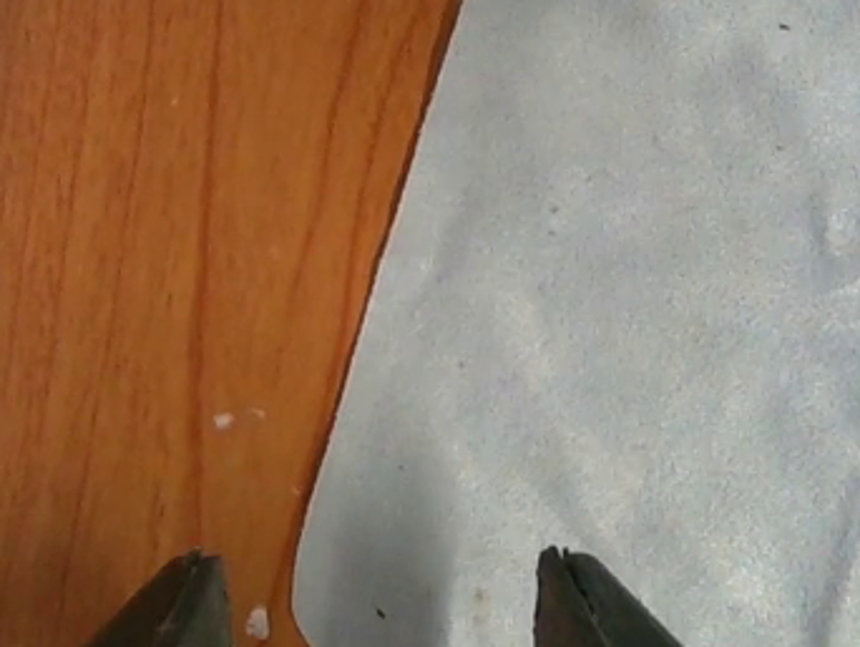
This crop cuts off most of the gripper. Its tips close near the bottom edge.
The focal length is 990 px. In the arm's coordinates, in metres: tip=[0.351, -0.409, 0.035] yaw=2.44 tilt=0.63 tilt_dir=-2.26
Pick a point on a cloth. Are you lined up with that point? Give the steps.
Cloth: at (775, 305)
Where the gripper would land if lowered vertically: (385, 587)
Error right in the picture ≈ 0.048 m
Error up in the picture ≈ 0.033 m
Picture right, in the arm's axes = (cos(yaw), sin(yaw)) = (cos(2.44), sin(2.44)) = (-0.764, 0.645)
Picture up, in the arm's axes = (-sin(yaw), cos(yaw)) = (-0.645, -0.764)
Move = error right * picture right + error up * picture up = 0.048 * (-0.764, 0.645) + 0.033 * (-0.645, -0.764) = (-0.058, 0.006) m
New position = tip + move = (0.351, -0.409) + (-0.058, 0.006) = (0.293, -0.403) m
Length of the move = sqrt((-0.058)^2 + 0.006^2) = 0.058 m
Lined up (within 0.02 m)? 0.058 >= 0.02, so no
